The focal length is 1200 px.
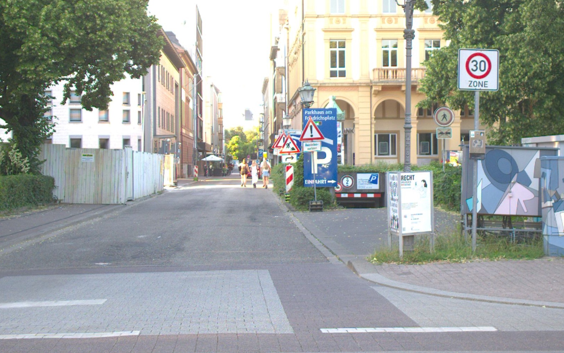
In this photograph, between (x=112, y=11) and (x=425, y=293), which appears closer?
(x=425, y=293)

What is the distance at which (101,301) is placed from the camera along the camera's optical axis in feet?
42.6

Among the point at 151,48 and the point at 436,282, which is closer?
the point at 436,282

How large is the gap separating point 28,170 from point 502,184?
27.4m

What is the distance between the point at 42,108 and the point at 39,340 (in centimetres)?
3351

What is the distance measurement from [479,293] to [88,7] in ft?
90.6

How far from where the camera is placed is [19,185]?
116 feet

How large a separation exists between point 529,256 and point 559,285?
2.96 metres

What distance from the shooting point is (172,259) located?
63.6 ft

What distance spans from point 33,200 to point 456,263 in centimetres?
2311

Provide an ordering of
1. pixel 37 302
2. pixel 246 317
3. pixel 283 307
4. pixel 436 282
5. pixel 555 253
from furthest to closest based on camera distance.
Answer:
pixel 555 253 → pixel 436 282 → pixel 37 302 → pixel 283 307 → pixel 246 317

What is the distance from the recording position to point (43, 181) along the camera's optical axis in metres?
38.5

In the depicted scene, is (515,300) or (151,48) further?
(151,48)

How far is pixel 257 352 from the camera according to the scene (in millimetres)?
9162

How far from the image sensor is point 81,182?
43869 mm

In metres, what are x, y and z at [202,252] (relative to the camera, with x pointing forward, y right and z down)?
(20.81, -1.38, 1.30)

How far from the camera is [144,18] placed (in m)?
40.3

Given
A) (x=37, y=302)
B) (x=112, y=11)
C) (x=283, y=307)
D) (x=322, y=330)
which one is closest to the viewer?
(x=322, y=330)

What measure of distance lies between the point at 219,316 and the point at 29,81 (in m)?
30.7

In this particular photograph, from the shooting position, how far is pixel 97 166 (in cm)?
4388

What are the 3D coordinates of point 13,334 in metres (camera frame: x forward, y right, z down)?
(10.54, -2.35, 1.37)

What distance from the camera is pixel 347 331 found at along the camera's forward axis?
10.4m

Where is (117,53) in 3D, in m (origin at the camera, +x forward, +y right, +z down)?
(46.63, -6.40, -4.74)
